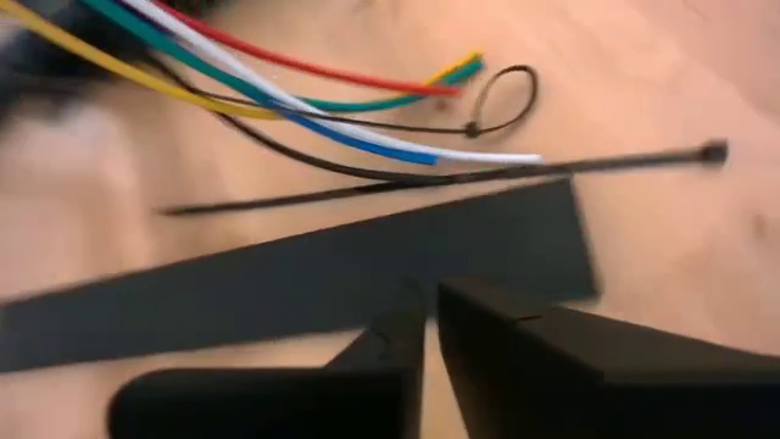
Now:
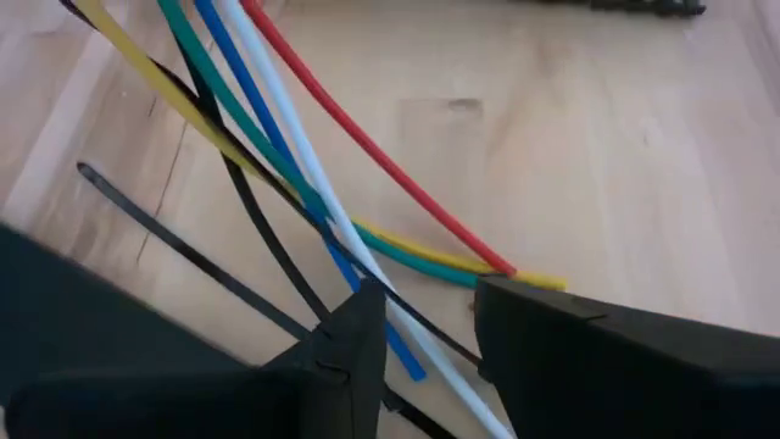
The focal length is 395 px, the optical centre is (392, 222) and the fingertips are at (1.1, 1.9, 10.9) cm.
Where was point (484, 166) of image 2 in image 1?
[398, 29]
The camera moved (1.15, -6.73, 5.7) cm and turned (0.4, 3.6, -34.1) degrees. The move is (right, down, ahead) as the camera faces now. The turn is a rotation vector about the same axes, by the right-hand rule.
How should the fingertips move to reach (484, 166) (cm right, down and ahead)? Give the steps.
In image 1: (398, 29)
Lens distortion: small
Without the rotation = (398, 29) rotated by (-0.4, -3.6, 34.1) degrees = (480, 63)
Parallax in y = 63 - 166 = -103 px
Pixels from centre = 63 - 222 = -159 px
Depth = (focal length * move down - pixels from centre * move ahead) / parallax = (395 * (-6.73) - (-159) * 5.7) / (-103) = (-2658.35 - (-906.3)) / (-103) = -1752.05 / (-103) = 17.0 cm
Right of the camera = (x - centre x) * depth / focal length = (484 - 392) * 17.0 / 395 = 4.0 cm
Down from the camera = (y - centre y) * depth / focal length = (166 - 222) * 17.0 / 395 = -2.4 cm
Offset = (right, down, depth) - fingertips = (4.0, -2.4, 17.0) - (1.1, 1.9, 10.9) = (2.9, -4.3, 6.1) cm
Between the fingers? no
